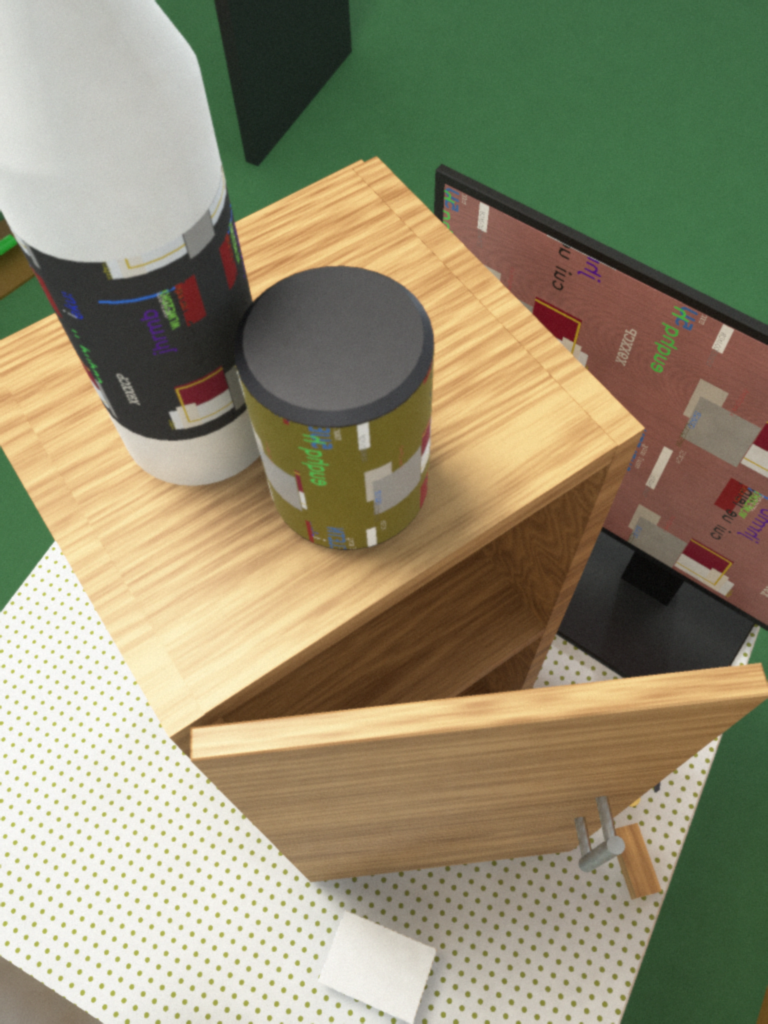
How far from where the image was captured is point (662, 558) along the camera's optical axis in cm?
85.2

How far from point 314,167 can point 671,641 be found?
63.70 inches

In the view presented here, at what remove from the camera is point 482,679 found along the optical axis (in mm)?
895

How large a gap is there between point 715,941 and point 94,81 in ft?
4.841

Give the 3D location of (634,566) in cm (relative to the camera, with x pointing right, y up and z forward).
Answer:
(25.5, -5.5, 91.7)

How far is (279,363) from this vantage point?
1.061 feet

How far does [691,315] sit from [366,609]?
0.340 metres

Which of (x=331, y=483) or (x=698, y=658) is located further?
(x=698, y=658)

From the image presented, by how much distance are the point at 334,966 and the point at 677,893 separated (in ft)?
2.728

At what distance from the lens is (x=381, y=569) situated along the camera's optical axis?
40.5 cm

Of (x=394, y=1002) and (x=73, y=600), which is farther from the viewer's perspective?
(x=73, y=600)

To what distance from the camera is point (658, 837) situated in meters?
0.843

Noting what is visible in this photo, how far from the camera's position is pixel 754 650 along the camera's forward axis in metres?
1.574

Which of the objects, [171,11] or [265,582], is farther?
[171,11]

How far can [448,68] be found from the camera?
2.298 m

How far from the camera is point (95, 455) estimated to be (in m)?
0.436

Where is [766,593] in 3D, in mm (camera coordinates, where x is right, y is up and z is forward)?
(335, -71, 789)
